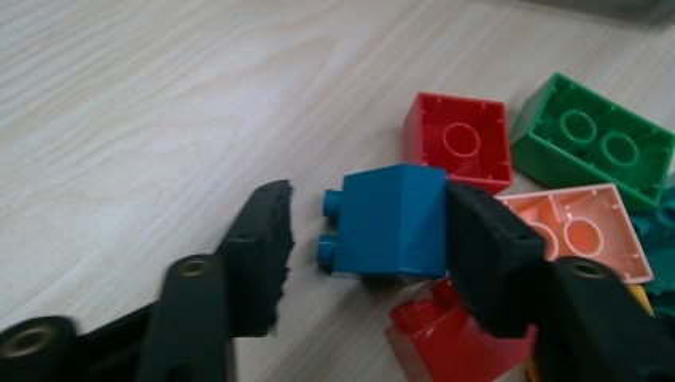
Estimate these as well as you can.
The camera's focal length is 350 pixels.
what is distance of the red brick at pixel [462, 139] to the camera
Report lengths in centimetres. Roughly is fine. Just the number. 12
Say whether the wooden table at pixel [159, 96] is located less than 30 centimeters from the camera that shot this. Yes.
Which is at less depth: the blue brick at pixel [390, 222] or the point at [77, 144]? blue brick at pixel [390, 222]
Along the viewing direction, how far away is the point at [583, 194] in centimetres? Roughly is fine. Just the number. 11
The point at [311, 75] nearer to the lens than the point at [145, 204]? No.
